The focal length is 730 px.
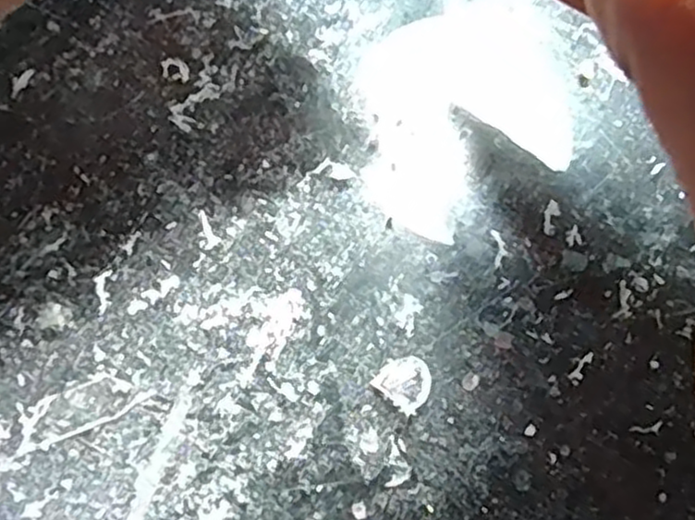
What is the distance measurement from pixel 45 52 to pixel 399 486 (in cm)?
14.0

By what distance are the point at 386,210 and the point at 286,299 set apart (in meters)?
0.033

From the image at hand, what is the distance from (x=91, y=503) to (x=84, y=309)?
0.044m

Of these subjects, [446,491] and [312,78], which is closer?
[446,491]

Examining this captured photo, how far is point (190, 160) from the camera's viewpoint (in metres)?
0.185

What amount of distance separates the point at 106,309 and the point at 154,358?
0.66 inches

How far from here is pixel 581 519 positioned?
0.163 m

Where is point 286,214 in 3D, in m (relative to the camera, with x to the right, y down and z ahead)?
(-0.015, -0.011, 0.181)

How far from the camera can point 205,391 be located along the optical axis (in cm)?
17.5

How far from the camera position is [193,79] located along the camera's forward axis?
0.188 metres

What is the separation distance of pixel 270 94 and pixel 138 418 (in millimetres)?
85

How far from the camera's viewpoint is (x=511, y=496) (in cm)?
16.5

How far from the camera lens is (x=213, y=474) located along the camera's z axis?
0.171 meters

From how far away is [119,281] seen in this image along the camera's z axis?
0.181 metres

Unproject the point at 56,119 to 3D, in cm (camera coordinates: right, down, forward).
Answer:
(-7.3, -3.6, 19.0)

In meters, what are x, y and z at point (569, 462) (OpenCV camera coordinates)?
(0.051, 0.047, 0.165)

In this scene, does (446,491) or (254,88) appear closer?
(446,491)

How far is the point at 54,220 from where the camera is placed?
0.185m

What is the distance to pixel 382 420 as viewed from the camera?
17.1 centimetres

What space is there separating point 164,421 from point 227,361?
0.019 metres
